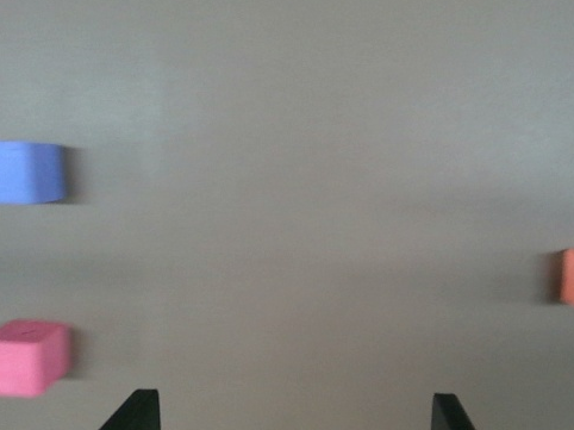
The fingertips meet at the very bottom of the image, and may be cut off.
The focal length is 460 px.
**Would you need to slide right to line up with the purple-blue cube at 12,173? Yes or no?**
no

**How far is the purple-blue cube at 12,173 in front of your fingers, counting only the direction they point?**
0.279 meters

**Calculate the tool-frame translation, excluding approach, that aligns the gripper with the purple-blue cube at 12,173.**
left: 0.286 meters, up: 0.106 meters

